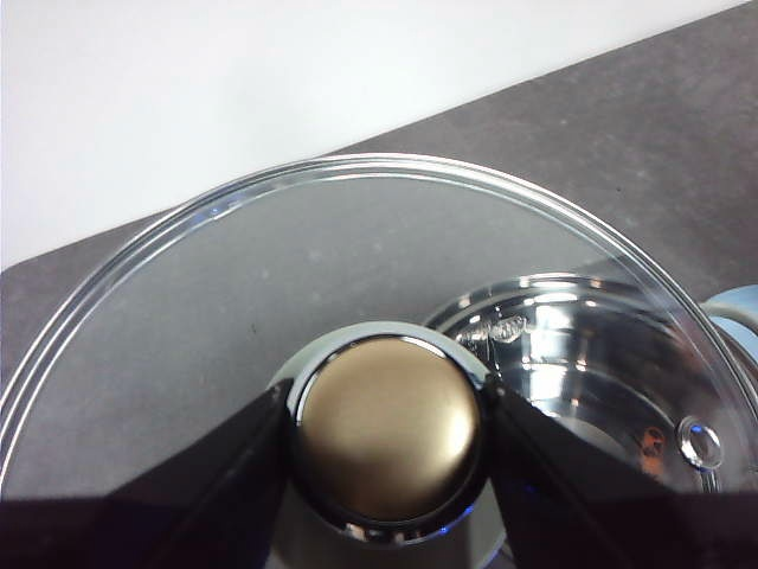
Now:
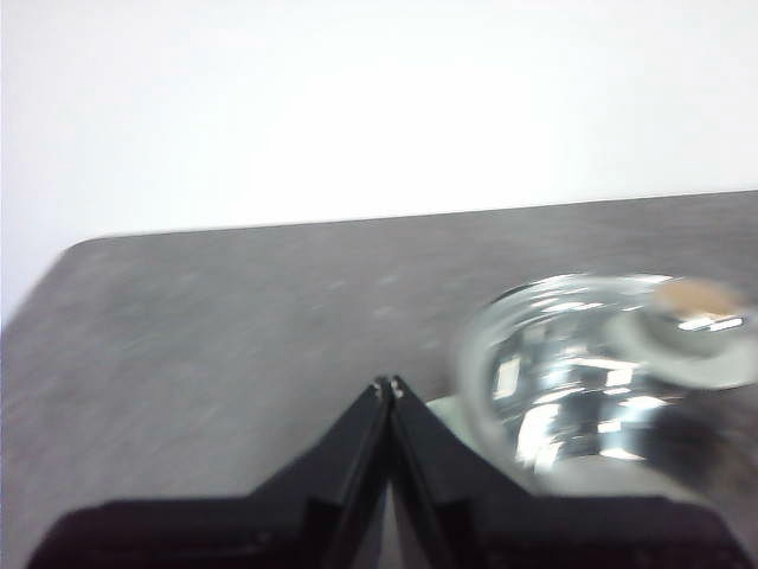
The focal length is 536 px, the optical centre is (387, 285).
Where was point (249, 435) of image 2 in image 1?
hidden
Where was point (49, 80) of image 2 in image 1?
out of view
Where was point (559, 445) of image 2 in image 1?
hidden
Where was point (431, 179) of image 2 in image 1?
[335, 116]
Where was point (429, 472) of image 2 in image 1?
on the gripper
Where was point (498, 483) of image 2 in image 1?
on the gripper
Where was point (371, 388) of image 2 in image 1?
on the gripper
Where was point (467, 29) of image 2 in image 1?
out of view
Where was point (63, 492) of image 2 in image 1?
out of view
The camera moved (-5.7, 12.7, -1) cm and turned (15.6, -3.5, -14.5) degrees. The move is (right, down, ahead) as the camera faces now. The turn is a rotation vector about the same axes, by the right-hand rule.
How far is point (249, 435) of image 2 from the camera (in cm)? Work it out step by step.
Match in image 1: hidden, so can't triangulate
Estimated depth ≈ 45.1 cm
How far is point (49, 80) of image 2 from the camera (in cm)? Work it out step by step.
Match in image 1: out of view, so can't triangulate
Estimated depth ≈ 65.4 cm
